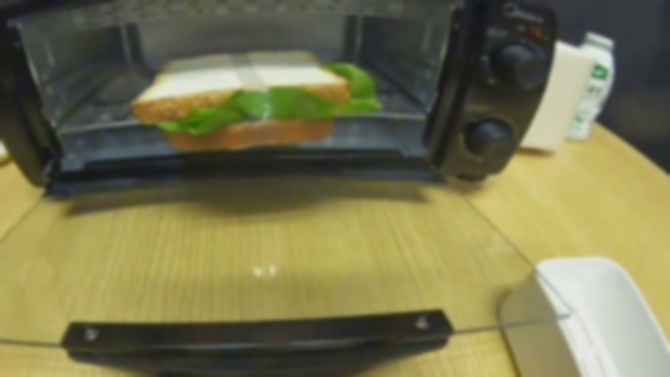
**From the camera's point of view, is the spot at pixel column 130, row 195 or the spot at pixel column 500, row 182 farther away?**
the spot at pixel column 500, row 182

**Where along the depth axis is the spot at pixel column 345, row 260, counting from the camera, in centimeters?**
25.5 cm

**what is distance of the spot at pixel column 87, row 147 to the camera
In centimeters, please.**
28.4 cm

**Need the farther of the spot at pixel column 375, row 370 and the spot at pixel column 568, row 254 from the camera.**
the spot at pixel column 568, row 254

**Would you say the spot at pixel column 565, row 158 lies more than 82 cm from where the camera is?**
nope

